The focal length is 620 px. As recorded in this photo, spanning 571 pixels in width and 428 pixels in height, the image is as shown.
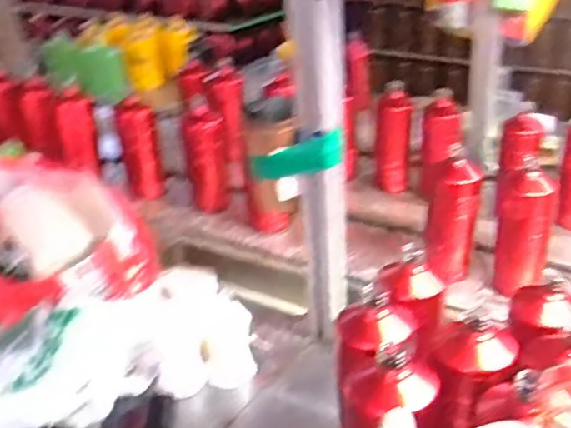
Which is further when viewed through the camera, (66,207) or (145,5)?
(145,5)

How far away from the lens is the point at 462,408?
0.572 meters

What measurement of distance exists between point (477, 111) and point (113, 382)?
0.932 meters

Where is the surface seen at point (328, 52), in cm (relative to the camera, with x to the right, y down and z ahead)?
(5.1, -17.9, 71.1)

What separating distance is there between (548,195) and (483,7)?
52.2 cm

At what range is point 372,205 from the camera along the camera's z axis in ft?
4.071

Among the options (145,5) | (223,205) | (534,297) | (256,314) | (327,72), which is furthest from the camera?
(145,5)

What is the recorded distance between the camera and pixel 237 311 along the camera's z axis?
0.826 meters

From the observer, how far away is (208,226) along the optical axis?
1.192 metres

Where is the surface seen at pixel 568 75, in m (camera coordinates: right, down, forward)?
(0.949, -0.469, 2.015)

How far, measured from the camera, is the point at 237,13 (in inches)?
99.15

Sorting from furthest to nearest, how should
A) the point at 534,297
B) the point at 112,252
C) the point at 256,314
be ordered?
the point at 256,314 → the point at 112,252 → the point at 534,297

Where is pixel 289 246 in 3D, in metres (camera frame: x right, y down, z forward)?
(0.010, 0.059, 1.107)

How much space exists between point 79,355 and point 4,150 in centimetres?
36.9

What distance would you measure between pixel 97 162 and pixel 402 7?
57.07 inches

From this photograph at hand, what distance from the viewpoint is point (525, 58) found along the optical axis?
2112 mm

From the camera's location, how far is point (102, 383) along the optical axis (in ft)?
2.713

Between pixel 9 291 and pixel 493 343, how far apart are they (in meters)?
0.610

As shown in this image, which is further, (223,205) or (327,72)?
(223,205)

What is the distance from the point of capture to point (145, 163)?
1279 mm

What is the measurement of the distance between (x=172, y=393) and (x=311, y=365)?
183 millimetres

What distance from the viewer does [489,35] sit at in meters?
1.249

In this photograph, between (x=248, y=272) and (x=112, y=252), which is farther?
(x=248, y=272)
